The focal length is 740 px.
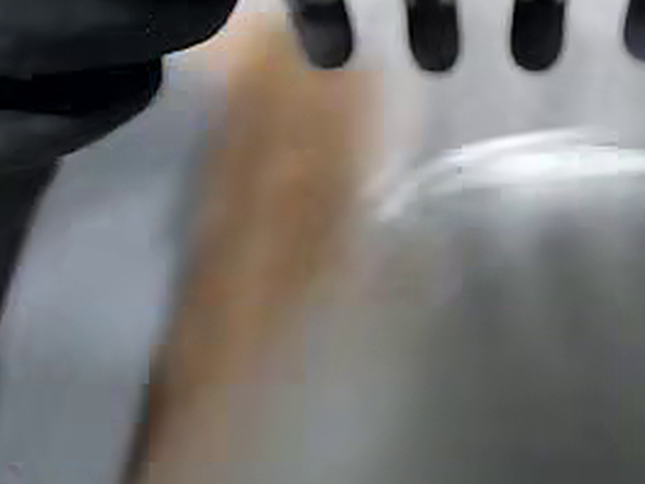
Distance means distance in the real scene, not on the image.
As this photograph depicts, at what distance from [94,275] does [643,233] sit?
1.335 feet

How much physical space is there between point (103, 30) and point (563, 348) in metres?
0.15

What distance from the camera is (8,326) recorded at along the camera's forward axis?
0.48 m

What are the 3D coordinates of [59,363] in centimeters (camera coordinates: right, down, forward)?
(-16.2, 7.3, 51.7)

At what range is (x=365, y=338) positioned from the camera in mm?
211

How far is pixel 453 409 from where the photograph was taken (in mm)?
178

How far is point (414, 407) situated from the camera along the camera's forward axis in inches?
7.19

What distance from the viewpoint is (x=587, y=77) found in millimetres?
534

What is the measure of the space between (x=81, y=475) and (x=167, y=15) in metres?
0.52

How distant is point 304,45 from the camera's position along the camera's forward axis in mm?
145

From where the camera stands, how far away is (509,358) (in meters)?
0.19

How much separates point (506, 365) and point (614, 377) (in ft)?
0.09

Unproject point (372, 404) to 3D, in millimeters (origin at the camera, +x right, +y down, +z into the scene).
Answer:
(13, 39, 189)

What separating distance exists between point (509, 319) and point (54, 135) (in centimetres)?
14.6

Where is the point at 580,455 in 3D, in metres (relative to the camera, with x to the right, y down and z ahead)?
(0.056, 0.046, 0.161)

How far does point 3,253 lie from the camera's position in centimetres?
9.2

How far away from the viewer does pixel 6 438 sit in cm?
48.6
